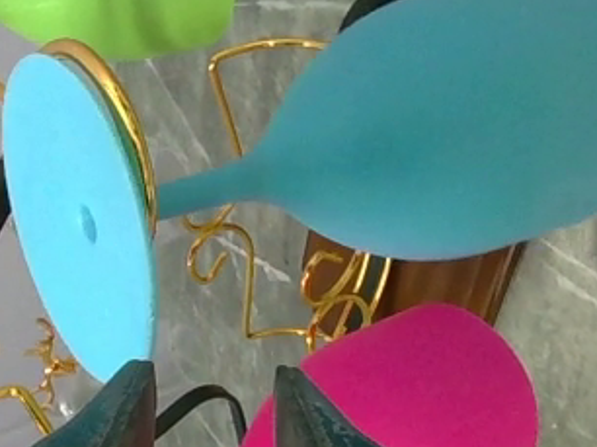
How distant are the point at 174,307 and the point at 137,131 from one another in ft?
1.741

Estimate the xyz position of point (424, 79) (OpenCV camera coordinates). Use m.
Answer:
(0.032, -0.037, 0.206)

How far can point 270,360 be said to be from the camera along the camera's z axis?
0.593 meters

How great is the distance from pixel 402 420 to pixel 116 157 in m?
0.160

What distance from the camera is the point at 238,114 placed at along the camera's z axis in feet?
1.824

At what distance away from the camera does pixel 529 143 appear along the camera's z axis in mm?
216

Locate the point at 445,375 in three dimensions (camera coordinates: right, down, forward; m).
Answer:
(0.052, 0.055, 0.278)

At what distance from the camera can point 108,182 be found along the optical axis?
0.499ft

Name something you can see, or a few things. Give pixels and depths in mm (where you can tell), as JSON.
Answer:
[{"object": "rack", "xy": [457, 284], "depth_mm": 442}, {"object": "pink glass", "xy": [418, 397]}]

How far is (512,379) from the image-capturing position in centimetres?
28.8

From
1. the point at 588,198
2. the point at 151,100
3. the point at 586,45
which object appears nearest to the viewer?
the point at 586,45

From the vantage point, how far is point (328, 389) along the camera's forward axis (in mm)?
269

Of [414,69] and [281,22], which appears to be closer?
[414,69]

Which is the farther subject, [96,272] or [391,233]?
[391,233]

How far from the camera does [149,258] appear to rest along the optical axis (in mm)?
150

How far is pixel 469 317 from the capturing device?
0.304m

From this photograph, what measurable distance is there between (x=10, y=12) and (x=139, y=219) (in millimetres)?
239
